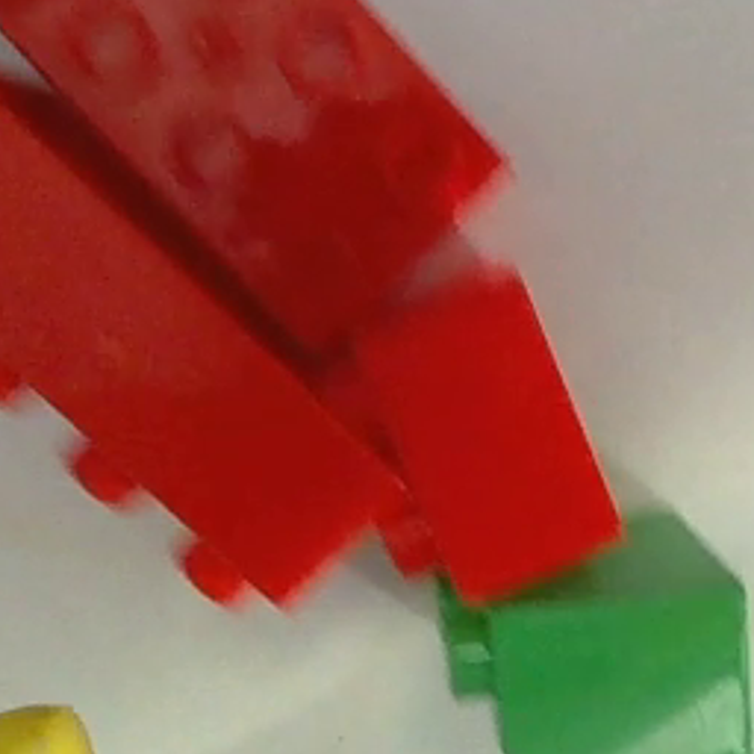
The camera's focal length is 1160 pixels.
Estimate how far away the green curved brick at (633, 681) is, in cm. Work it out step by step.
True size ≈ 3.3 cm
Edges: (455, 693), (749, 674)
Size in pixels = √((749 - 455)² + (693 - 674)²) = 295 px
Depth = focal length · true size / size in pixels = 1160 · 3.3 / 295 = 13.0 cm
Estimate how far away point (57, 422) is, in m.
0.147
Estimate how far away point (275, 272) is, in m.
0.127
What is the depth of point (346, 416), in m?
0.121
